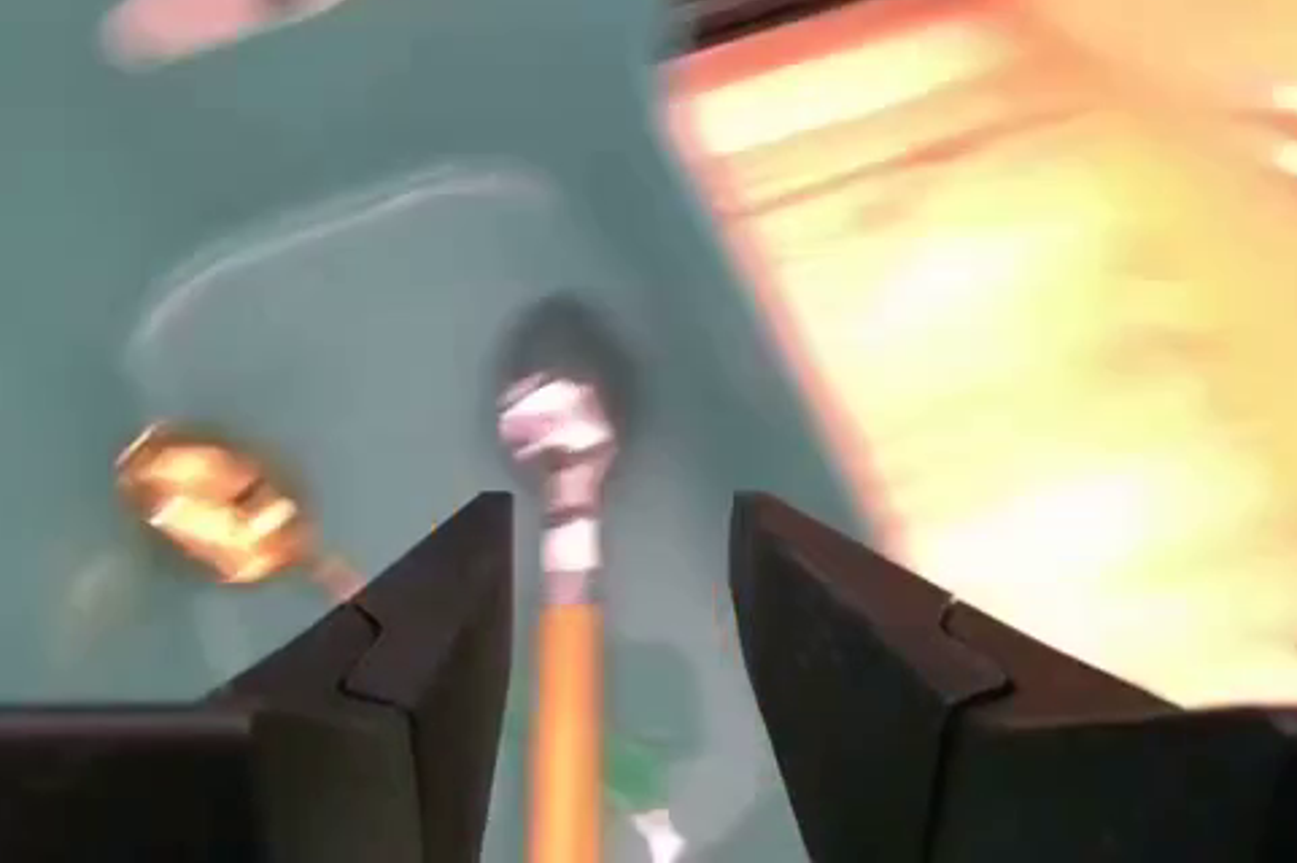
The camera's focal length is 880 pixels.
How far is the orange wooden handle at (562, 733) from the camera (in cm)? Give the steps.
True size ~ 1.8 cm
Opposite edges: (532, 733), (599, 733)
Apparent size = 599 - 532 = 67 px
Distance from the camera = focal length * true size / apparent size = 880 * 1.8 / 67 = 23.6 cm
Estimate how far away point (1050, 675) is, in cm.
6.2
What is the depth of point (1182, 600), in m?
0.261
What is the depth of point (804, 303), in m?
0.282
